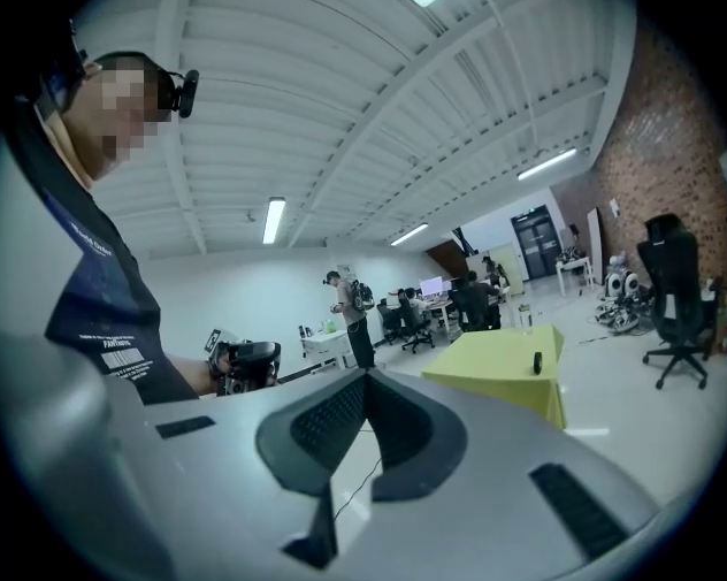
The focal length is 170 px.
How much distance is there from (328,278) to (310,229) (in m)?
1.445

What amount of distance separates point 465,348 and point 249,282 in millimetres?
3573

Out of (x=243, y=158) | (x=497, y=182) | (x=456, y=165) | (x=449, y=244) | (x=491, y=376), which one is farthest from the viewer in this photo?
(x=449, y=244)

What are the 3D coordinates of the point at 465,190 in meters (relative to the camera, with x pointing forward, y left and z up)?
(3.114, -2.183, 2.151)

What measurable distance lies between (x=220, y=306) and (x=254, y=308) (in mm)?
651

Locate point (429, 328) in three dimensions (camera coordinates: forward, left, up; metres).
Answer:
(3.299, -1.316, -0.759)

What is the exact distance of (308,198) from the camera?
2.411 metres

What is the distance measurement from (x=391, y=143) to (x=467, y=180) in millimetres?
1987

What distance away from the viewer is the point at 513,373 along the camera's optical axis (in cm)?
50.1

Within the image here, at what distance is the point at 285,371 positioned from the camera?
305.6cm

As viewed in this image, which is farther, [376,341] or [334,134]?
[376,341]

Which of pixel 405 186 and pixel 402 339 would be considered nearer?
pixel 405 186

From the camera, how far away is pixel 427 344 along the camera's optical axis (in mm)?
3278

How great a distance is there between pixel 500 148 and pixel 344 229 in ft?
11.304

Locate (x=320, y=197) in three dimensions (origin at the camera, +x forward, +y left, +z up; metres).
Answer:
(2.216, 0.602, 1.298)

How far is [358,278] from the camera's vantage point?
4.316 m

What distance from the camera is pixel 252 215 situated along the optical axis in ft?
7.922

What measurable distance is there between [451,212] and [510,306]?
107.95 inches

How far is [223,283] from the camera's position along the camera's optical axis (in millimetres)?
2780

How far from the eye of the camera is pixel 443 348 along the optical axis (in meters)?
2.831

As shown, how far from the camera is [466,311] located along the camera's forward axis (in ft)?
7.298

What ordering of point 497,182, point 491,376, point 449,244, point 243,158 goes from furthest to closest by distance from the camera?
1. point 449,244
2. point 497,182
3. point 243,158
4. point 491,376

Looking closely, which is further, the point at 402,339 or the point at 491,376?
the point at 402,339
